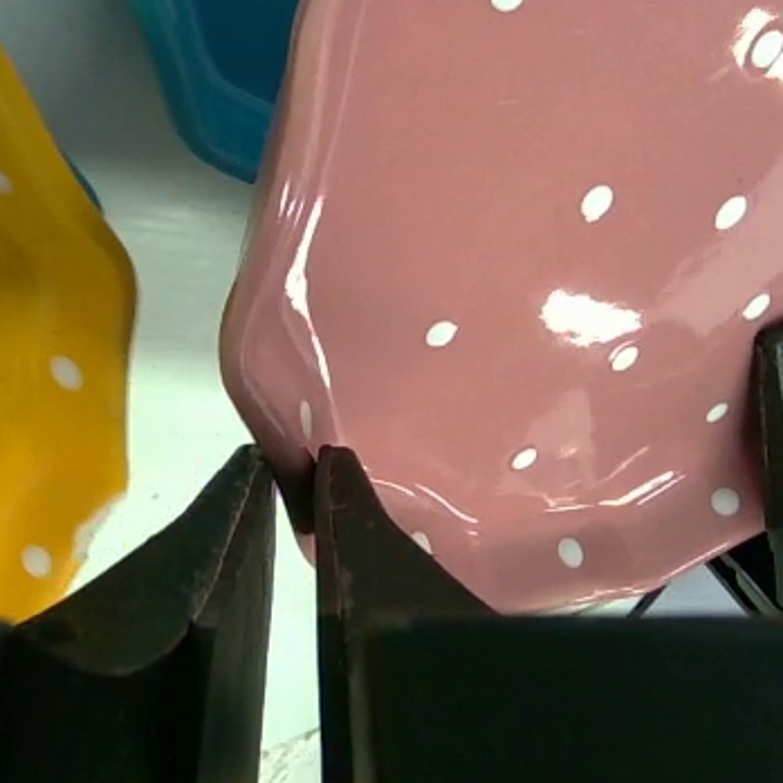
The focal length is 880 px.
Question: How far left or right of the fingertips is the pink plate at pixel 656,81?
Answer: Looks like 5.7cm to the right.

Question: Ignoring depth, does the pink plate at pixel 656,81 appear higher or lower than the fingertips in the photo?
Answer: The pink plate at pixel 656,81 is higher in the photo.

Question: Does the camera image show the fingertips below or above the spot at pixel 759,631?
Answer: In the camera image, the fingertips are above the spot at pixel 759,631.

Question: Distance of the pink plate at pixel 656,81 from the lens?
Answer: About 13.7cm from the camera.

